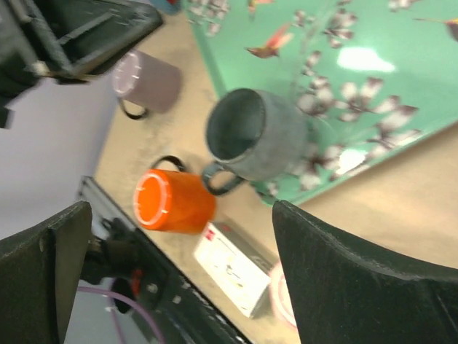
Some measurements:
Suppose someone at the camera is told the grey-blue mug at pixel (x=259, y=146) is rightward of the orange mug at pixel (x=173, y=200). Were they told the truth? Answer in JSON.
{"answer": "yes"}
With y measured upward from the image's bottom edge, which of the grey-blue mug at pixel (x=259, y=146) or the orange mug at pixel (x=173, y=200) comes first when sorting by y descending? Answer in JSON.
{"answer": "the grey-blue mug"}
To move the view from the orange mug at pixel (x=173, y=200) over to the grey-blue mug at pixel (x=259, y=146), should the frame pan right or left? Answer in JSON.
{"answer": "right"}
